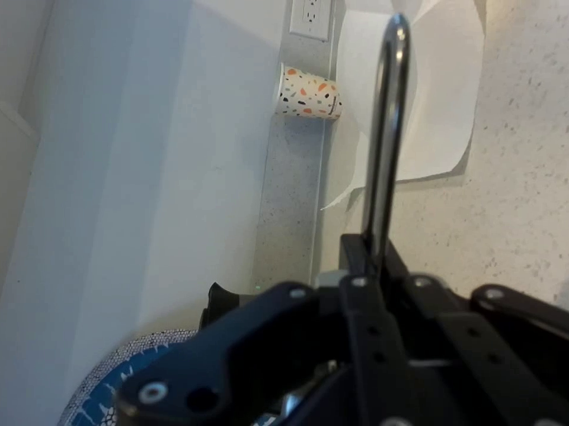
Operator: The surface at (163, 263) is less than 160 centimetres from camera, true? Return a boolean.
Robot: True
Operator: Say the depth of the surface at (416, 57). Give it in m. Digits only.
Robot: 0.436
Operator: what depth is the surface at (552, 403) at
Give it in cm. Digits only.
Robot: 7.4
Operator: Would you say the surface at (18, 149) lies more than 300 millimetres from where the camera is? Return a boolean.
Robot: True
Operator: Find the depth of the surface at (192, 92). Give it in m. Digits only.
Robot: 0.803
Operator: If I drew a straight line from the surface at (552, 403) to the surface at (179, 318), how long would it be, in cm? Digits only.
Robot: 70.7
